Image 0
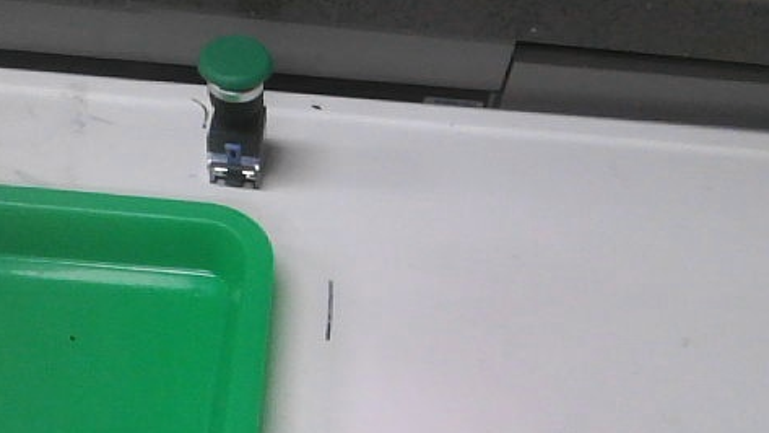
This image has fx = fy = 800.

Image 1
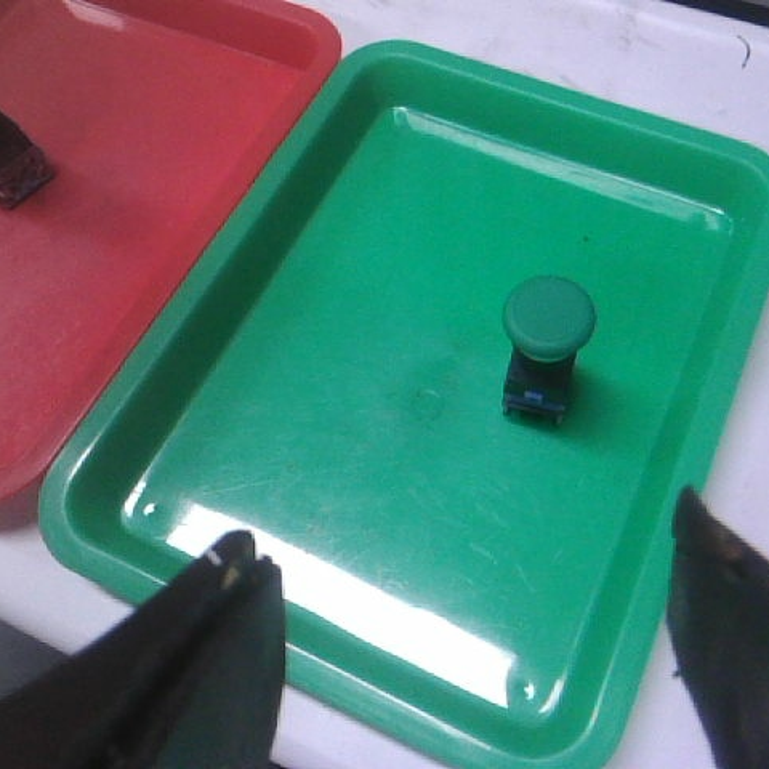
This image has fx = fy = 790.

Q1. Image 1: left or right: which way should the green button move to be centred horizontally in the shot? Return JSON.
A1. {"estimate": "left"}

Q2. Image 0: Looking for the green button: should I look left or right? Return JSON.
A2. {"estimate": "left"}

